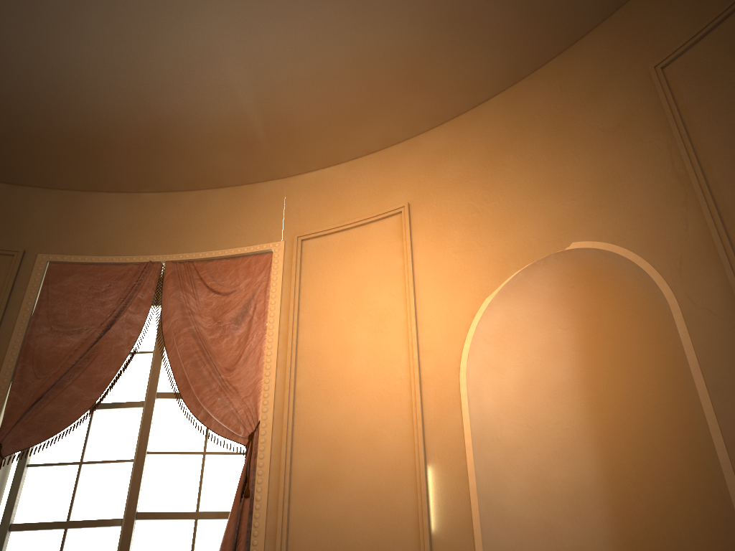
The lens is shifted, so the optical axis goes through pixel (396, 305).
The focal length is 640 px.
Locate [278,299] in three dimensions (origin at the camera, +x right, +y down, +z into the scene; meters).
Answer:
(-0.64, -0.03, 3.45)

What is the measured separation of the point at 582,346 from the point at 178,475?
81.3 inches

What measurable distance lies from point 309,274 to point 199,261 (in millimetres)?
721

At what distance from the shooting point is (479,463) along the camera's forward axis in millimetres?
2618

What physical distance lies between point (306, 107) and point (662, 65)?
5.87 ft

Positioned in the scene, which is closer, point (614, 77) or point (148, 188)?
point (614, 77)

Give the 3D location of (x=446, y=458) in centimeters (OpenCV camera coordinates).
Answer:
(21, 64, 266)

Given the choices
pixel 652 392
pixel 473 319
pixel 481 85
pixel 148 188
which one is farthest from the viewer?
pixel 148 188

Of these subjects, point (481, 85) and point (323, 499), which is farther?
point (481, 85)

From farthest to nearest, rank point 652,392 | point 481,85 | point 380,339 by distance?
point 481,85, point 380,339, point 652,392

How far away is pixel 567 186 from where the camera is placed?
2879 mm

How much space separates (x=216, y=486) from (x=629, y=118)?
2592mm

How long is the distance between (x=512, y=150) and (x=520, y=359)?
105 centimetres

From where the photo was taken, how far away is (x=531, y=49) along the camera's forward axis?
3206 mm

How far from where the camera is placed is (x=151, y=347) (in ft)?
11.9

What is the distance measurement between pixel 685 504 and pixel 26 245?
3.65 metres

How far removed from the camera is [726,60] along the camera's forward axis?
2462 mm

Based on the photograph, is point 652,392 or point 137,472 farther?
point 137,472

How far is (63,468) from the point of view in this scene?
3281 millimetres

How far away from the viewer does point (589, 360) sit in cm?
294

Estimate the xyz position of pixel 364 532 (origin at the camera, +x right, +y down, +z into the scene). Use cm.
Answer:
(-13, 95, 267)

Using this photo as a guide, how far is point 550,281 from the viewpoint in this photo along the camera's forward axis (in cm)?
292

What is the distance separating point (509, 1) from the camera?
2.98 m
